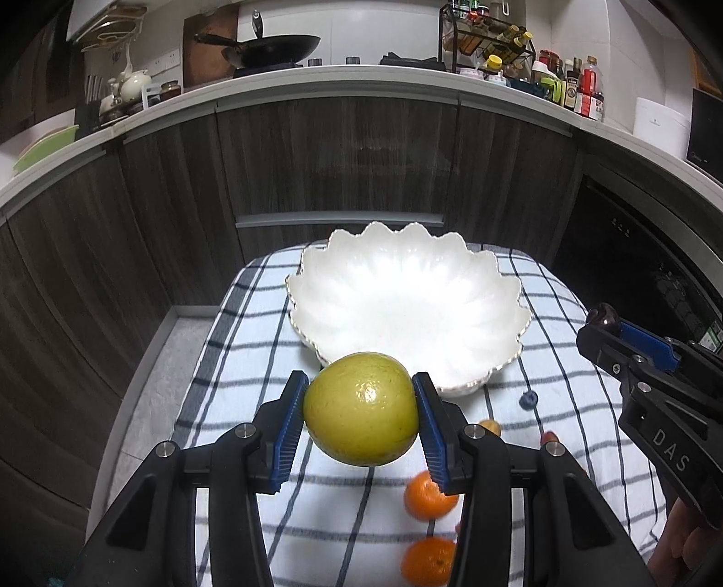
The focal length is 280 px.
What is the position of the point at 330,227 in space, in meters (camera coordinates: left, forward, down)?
(0.085, 0.756, -0.182)

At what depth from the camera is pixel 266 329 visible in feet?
1.11

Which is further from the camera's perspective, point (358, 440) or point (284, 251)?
point (284, 251)

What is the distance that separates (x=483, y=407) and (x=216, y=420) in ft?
0.92

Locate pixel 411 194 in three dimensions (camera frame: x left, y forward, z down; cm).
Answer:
(-13.0, 69.4, -26.0)

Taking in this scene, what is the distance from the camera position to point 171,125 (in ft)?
1.71

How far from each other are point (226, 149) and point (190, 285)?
1.723 ft

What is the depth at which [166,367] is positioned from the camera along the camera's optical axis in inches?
32.55

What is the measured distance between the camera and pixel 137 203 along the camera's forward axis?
655mm

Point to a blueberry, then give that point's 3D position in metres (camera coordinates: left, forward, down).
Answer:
(528, 399), at (-0.183, 0.250, 0.112)

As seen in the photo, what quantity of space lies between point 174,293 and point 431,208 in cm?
94.7

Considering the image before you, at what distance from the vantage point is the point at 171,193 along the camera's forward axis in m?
0.65

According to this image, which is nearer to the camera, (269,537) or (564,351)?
(269,537)

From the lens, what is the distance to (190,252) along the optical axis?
79.2 cm

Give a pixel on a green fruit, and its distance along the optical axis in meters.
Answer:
[361,409], 0.087 meters

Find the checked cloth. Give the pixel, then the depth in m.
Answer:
(235,362), 0.296 m

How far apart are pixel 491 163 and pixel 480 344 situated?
54.2cm

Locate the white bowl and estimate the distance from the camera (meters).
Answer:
[477, 289], 0.371 meters

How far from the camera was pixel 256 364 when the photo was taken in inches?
11.69

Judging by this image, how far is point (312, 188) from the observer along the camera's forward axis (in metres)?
0.68

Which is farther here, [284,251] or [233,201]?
[233,201]
